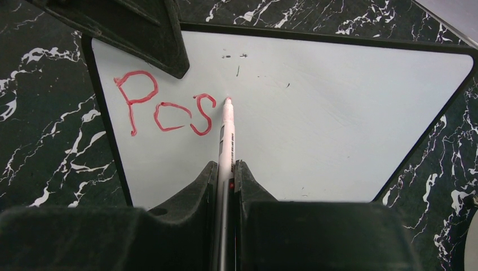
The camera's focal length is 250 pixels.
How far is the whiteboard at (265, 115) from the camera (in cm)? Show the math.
Actual span: about 28.9 cm
Edge pixels: (111, 121), (439, 110)
Span in the image = sqrt((439 - 111)^2 + (121 - 110)^2) = 328 px
Distance = focal length * actual span / span in the image = 250 * 28.9 / 328 = 22.0 cm
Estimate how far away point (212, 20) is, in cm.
36.8
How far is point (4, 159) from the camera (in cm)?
27.9
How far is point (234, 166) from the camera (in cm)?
14.3
